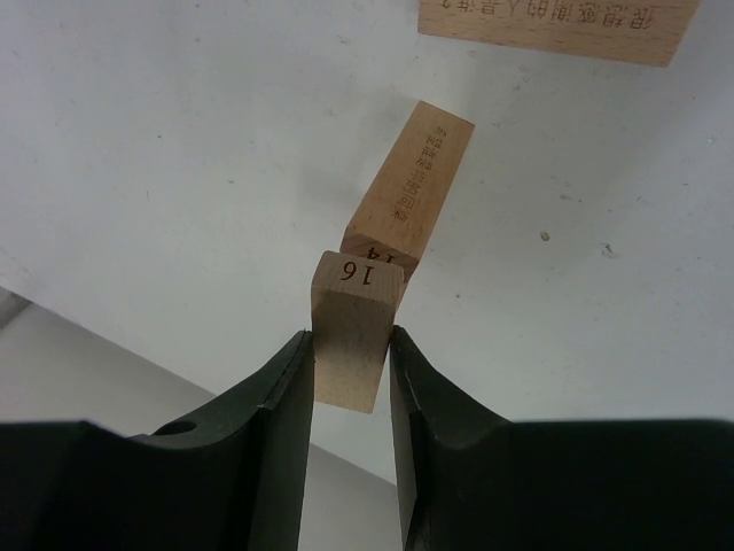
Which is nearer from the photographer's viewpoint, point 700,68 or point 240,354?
point 700,68

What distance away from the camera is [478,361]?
31.0 centimetres

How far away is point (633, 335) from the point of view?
0.236m

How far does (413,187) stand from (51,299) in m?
0.599

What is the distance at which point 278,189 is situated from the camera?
25.2 centimetres

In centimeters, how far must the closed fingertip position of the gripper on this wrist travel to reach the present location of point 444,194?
5.7

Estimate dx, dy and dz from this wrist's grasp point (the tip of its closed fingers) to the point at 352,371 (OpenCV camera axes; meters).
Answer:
(-0.001, 0.013, 0.007)

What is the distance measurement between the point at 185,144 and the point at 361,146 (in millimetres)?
109

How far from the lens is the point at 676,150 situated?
157mm

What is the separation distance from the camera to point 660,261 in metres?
0.194

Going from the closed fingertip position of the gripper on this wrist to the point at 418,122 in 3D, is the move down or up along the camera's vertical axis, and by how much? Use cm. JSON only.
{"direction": "up", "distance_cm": 7.9}

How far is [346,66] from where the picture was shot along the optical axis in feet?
0.587

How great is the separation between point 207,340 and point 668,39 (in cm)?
45.7

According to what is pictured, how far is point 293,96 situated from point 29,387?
676 millimetres

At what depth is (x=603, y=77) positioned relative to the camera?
148 mm

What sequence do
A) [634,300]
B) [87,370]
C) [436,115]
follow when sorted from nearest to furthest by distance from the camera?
[436,115], [634,300], [87,370]

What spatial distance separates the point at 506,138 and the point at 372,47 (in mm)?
62

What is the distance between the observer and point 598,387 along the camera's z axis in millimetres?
283

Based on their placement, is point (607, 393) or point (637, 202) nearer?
point (637, 202)

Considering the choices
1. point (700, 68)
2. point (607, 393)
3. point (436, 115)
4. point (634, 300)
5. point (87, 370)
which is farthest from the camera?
point (87, 370)

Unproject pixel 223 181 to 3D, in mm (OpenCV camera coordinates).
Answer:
(-85, -56, 264)

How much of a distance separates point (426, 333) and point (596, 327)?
0.354 feet

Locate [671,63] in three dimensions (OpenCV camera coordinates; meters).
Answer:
(0.093, -0.066, 0.138)

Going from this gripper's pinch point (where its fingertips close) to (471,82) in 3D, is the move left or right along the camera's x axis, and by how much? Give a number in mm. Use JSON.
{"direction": "right", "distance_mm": 43}

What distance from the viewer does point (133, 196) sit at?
1.030 feet

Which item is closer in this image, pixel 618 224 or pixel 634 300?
pixel 618 224

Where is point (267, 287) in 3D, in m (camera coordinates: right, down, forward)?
(-0.076, 0.007, 0.342)
